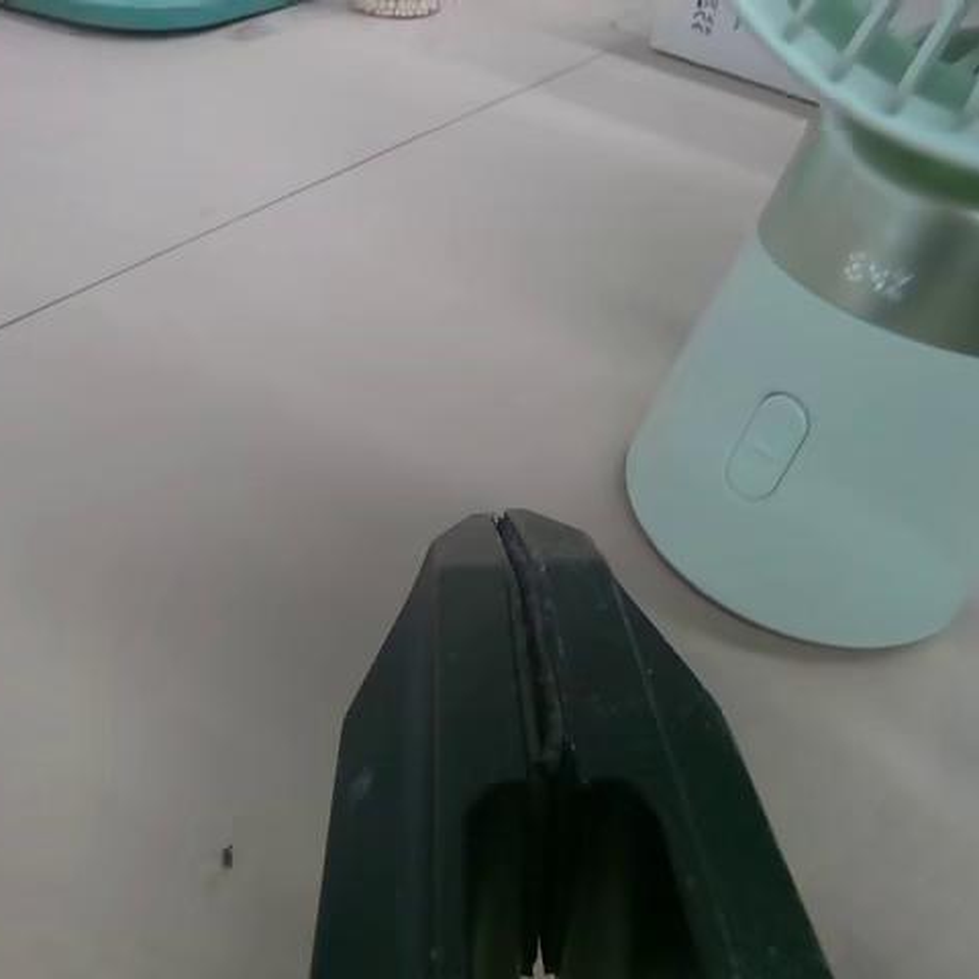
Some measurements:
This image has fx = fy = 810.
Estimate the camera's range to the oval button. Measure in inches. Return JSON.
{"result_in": 6.0}

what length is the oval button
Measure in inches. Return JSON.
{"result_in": 0.9}

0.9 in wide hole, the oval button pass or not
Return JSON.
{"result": true}

